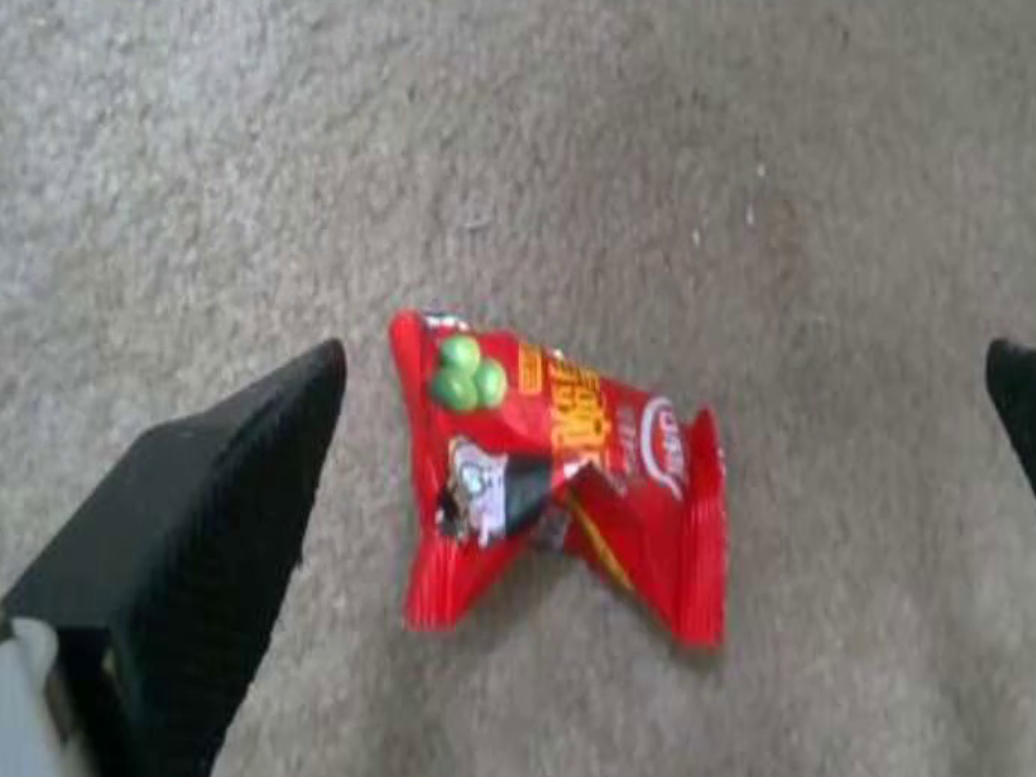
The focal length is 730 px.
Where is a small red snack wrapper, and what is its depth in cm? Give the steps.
Location: (537, 450)
Endpoints: (413, 469), (723, 488)
Size in pixels = sqrt((723 - 413)^2 + (488 - 469)^2) = 311 px
Real size ≈ 6.3 cm
Depth = focal length * real size / size in pixels = 730 * 6.3 / 311 = 14.8 cm
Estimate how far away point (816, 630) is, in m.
0.160
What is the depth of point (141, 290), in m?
0.162
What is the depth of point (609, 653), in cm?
15.5
